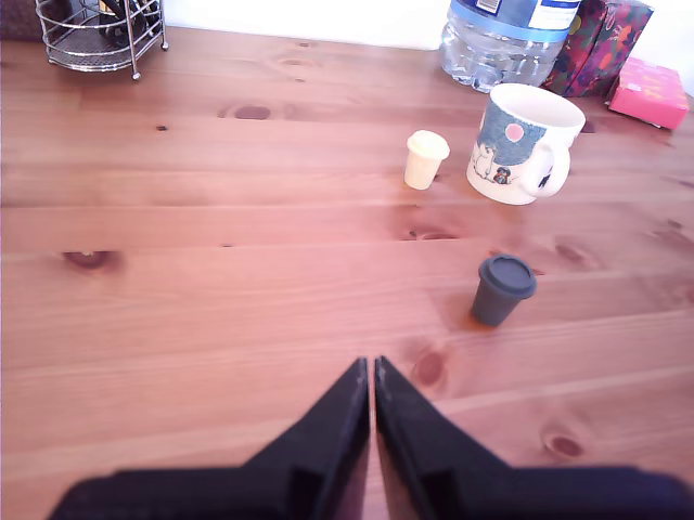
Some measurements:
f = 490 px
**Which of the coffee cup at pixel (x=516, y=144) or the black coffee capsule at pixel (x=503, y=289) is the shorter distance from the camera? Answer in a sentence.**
The black coffee capsule is closer.

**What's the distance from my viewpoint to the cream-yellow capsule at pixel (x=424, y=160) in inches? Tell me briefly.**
Looks like 16.1 inches.

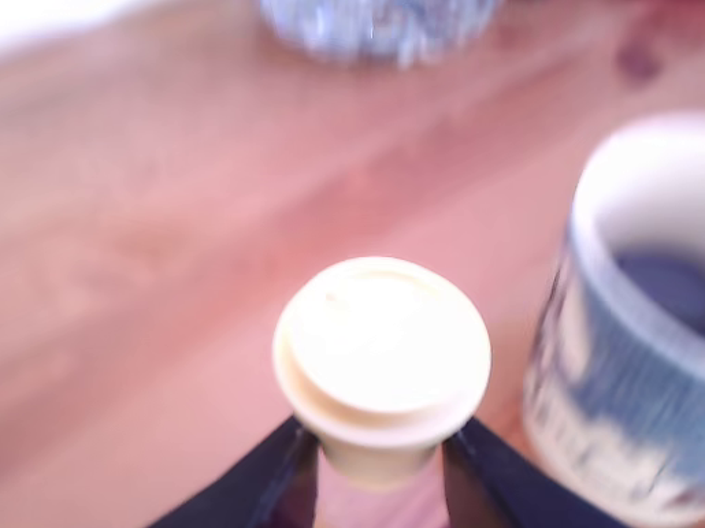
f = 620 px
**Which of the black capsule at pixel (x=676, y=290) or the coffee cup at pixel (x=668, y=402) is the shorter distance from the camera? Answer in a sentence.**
The coffee cup is closer.

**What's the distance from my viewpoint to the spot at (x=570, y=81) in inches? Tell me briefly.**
Looks like 12.8 inches.

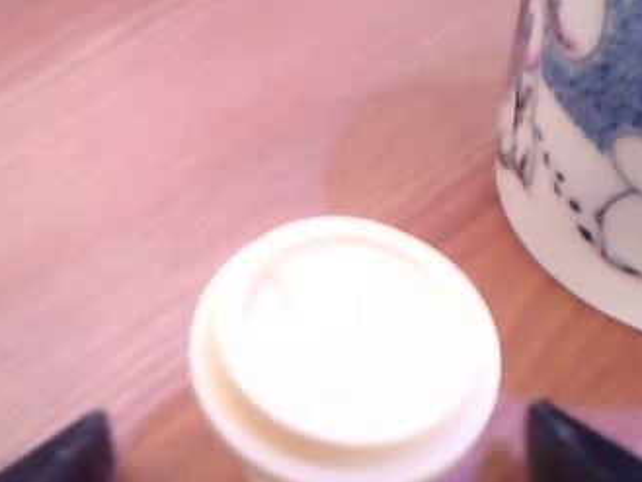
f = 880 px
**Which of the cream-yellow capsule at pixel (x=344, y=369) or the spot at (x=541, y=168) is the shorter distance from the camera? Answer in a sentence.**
The cream-yellow capsule at pixel (x=344, y=369) is closer.

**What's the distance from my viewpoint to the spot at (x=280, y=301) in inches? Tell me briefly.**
Looks like 4.1 inches.

